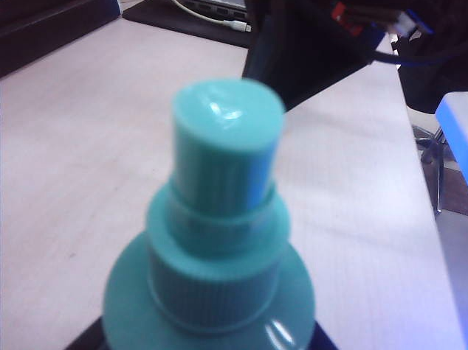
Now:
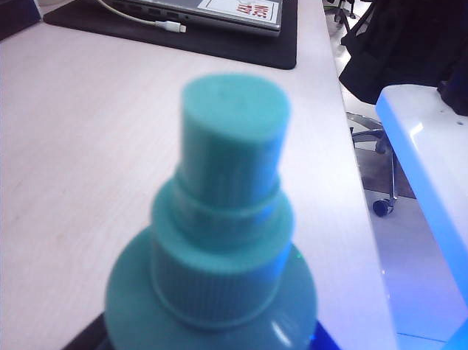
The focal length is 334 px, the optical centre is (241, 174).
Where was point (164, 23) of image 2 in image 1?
[232, 23]
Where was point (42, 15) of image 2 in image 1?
[121, 11]
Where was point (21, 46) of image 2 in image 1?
[105, 38]
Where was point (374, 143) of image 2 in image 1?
[421, 152]
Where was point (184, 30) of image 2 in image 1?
[249, 30]
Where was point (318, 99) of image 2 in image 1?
[380, 101]
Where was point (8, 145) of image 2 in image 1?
[103, 126]
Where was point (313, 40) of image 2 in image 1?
hidden
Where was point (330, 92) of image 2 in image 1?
[392, 95]
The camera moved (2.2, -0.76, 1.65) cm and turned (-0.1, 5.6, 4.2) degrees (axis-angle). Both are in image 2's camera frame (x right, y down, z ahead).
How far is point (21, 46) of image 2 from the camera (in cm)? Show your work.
Match in image 1: (105, 38)
Lens distortion: small
Corrected for the turn = (105, 38) rotated by (0.1, -5.6, -4.2) degrees = (55, 43)
Shift in x = 55 − 21 = 34 px
Pixels from centre = 55 − 241 = -186 px
Depth = (focal length × move right − pixels from centre × move ahead) ÷ shift = (334 × 2.2 − (-186) × 1.65) ÷ 34 = (734.8 − (-306.9)) ÷ 34 = 1041.7 ÷ 34 = 30.6 cm
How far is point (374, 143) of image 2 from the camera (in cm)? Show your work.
Match in image 1: (421, 152)
Lens distortion: small
Corrected for the turn = (421, 152) rotated by (0.1, -5.6, -4.2) degrees = (379, 141)
Shift in x = 379 − 374 = 5 px, too small to triangulate
Estimated depth ≈ 137.1 cm
